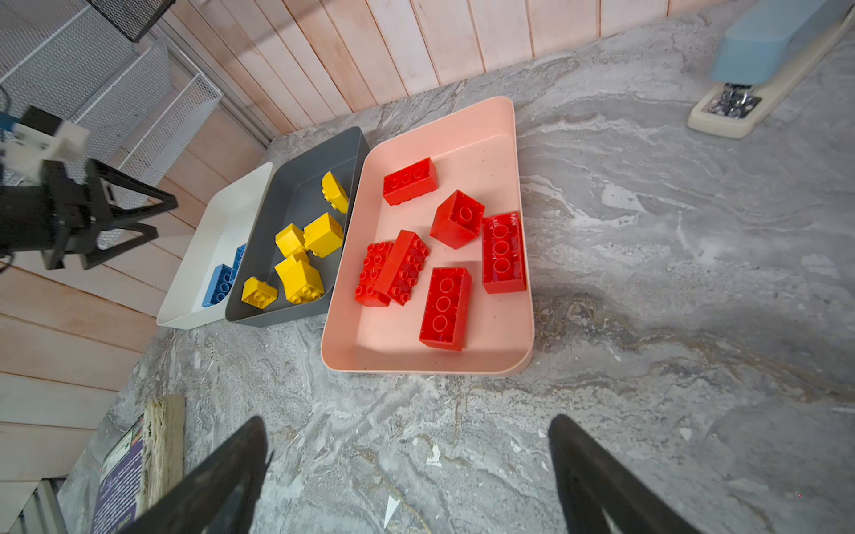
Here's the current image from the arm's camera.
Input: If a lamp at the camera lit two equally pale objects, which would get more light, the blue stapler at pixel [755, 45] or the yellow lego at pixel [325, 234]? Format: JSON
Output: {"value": "the blue stapler"}
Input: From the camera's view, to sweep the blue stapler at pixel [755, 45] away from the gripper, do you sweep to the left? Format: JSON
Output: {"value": "no"}
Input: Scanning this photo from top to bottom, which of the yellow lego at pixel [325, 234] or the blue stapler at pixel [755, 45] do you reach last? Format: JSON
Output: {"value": "the yellow lego"}
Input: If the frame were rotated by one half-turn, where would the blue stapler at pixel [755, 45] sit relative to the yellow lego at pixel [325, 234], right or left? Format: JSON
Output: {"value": "left"}
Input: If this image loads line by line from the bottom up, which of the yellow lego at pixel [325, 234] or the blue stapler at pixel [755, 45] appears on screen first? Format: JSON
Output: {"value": "the yellow lego"}
